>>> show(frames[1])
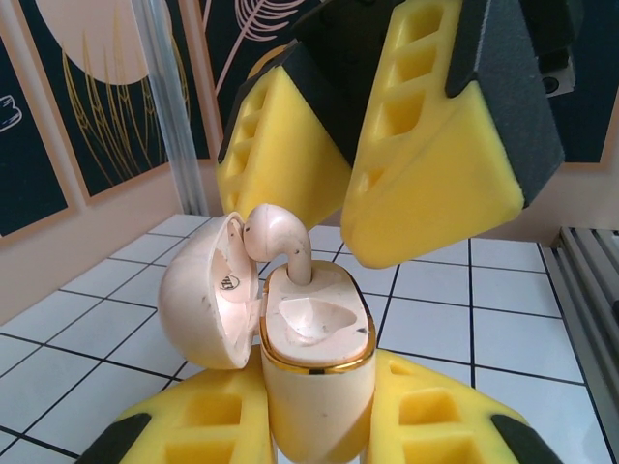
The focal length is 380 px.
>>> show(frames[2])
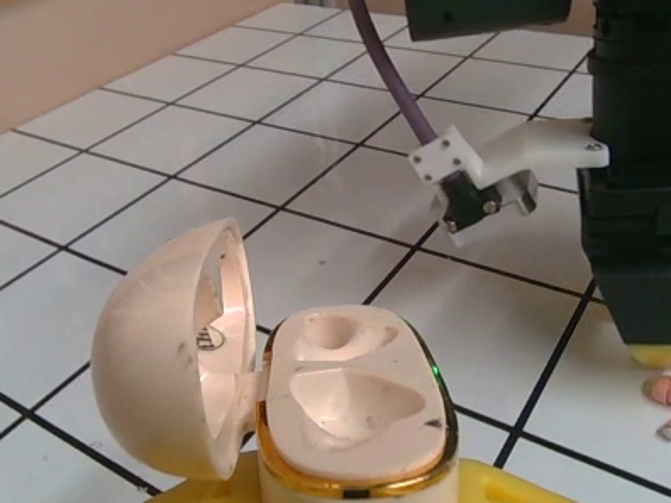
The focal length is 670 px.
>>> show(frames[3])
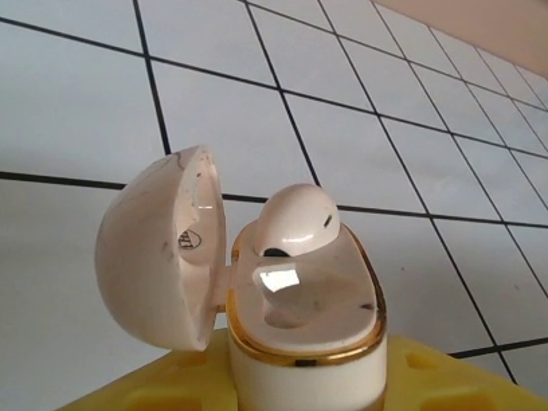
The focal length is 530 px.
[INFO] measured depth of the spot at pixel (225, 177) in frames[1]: 5 in
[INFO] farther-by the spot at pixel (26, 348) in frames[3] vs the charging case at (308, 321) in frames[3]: 5 in
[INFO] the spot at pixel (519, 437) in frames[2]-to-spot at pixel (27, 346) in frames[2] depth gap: 3 in
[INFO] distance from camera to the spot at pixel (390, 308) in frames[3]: 12 in
